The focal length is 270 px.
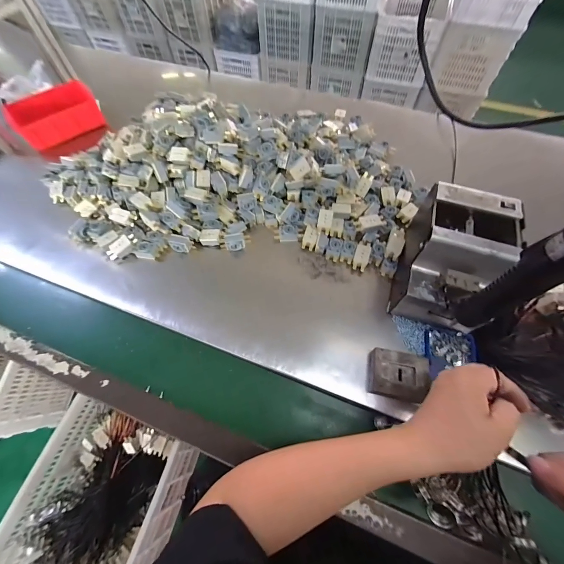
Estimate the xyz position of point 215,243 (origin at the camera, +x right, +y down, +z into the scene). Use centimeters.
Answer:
(-13.4, -7.7, 54.2)

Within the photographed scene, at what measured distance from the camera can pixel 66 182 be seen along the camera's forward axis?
24.05 inches

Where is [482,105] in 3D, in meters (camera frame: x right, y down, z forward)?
(1.518, -1.337, 2.032)

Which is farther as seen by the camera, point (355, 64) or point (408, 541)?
point (355, 64)

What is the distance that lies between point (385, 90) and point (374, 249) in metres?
2.184

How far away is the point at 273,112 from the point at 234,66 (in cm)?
183.3

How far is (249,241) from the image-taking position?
0.539 m

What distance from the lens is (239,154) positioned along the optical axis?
57.2 cm

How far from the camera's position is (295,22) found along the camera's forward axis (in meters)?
1.928

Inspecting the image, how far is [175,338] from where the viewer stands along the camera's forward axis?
0.464 meters

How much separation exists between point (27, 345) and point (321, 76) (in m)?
2.545

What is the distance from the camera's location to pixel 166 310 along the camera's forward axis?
907mm

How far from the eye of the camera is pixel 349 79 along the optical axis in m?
2.079

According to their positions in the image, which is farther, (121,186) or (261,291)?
(261,291)

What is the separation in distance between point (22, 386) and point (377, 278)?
1.242 m

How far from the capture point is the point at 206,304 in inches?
34.33

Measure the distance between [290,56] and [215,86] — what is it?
5.256ft

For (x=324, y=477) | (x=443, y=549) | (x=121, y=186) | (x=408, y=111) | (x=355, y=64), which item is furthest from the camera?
(x=355, y=64)

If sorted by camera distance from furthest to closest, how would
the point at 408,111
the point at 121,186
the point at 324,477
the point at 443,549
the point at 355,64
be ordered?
the point at 355,64 > the point at 408,111 > the point at 121,186 > the point at 443,549 > the point at 324,477

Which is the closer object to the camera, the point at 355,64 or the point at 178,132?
the point at 178,132

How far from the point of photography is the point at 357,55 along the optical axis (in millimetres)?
1965

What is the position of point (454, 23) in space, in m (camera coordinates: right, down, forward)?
(1.115, -1.671, 1.738)

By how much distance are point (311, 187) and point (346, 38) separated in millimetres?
2060
